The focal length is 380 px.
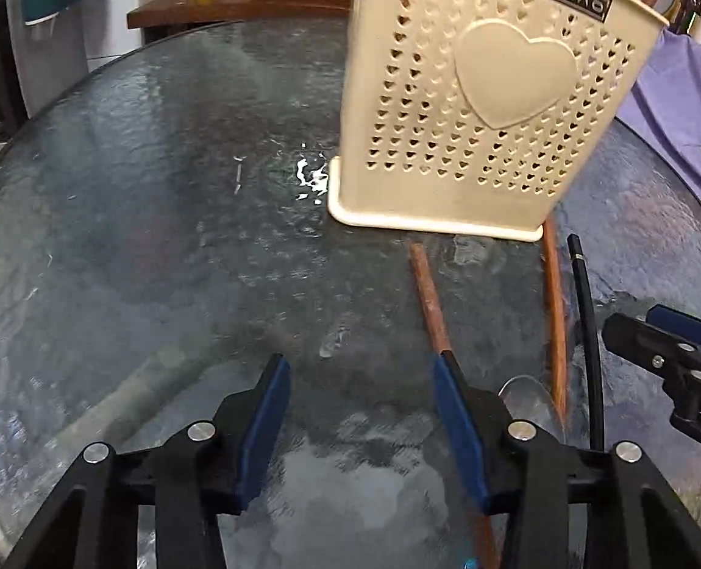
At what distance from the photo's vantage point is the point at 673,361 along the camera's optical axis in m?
0.10

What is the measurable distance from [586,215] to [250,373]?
25.7cm

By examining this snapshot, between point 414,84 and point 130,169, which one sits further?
point 130,169

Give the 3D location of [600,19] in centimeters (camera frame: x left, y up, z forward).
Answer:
(-10.1, 10.6, 9.7)

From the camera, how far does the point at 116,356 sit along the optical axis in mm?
138

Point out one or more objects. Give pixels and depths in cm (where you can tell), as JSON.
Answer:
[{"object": "black chopstick", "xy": [587, 335], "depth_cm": 17.2}, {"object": "cream perforated utensil holder", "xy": [487, 86], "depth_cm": 13.1}, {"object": "metal spoon bowl", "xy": [530, 396], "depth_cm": 15.0}, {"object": "round glass table", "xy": [152, 232]}, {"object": "wooden shelf", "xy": [243, 0], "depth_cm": 53.3}]

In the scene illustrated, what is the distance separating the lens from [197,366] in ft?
0.47

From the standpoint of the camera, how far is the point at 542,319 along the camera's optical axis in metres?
0.18

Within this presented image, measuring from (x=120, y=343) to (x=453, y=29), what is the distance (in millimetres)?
188

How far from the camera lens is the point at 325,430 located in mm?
135

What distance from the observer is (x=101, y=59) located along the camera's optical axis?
0.61 meters

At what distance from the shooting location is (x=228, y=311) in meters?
0.16

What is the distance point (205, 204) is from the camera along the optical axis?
198mm

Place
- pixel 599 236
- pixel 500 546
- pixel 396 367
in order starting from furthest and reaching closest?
1. pixel 599 236
2. pixel 396 367
3. pixel 500 546

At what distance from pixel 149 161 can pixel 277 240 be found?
0.388 ft

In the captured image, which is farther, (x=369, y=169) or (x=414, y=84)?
(x=369, y=169)

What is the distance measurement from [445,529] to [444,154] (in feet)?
0.53

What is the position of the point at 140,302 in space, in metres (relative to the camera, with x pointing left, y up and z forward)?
(0.098, -0.009, 0.155)
